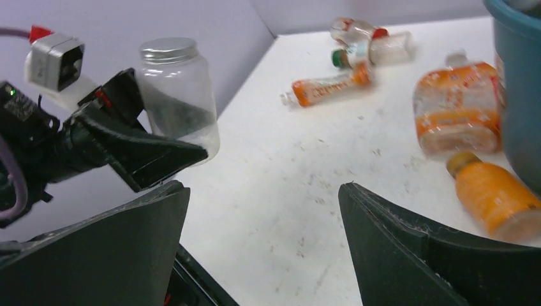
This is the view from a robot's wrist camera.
**Which way must the camera pan, left or right, for the red plug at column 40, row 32 to leave the frame without ever passing the middle?**
right

**Viewing this image upside down (turned, not mirrored), which side of the red plug is the orange-labelled bottle at column 502, row 205 on, right or left?**
left

**From the wrist camera's view, if the gripper slides left, is it moving toward or away from the orange-labelled bottle at column 502, row 205?**
away from

**If this picture were rotated 90 degrees counterclockwise, which of the red plug or the orange-labelled bottle at column 502, row 205 would be further left?**
the red plug

